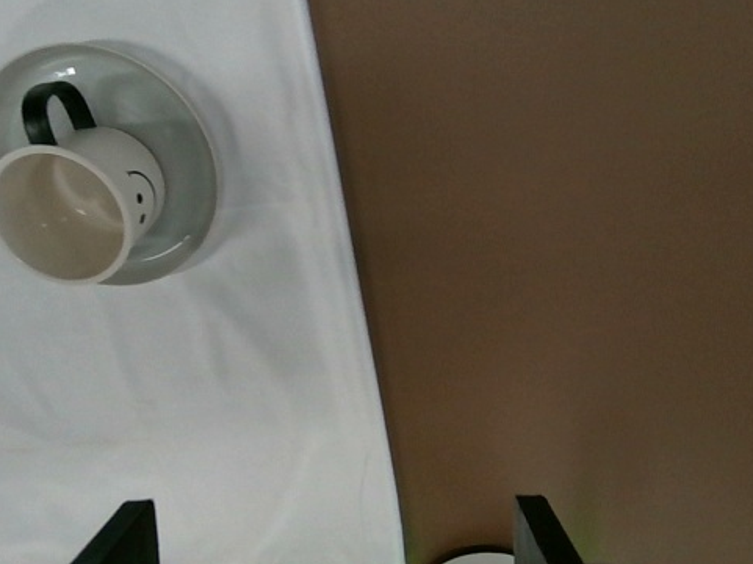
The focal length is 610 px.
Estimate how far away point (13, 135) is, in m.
0.442
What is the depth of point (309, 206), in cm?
46.9
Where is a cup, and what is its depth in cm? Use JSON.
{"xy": [71, 202], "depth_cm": 46.6}
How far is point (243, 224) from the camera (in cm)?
47.8
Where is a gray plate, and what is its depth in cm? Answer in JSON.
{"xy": [130, 97], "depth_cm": 42.9}
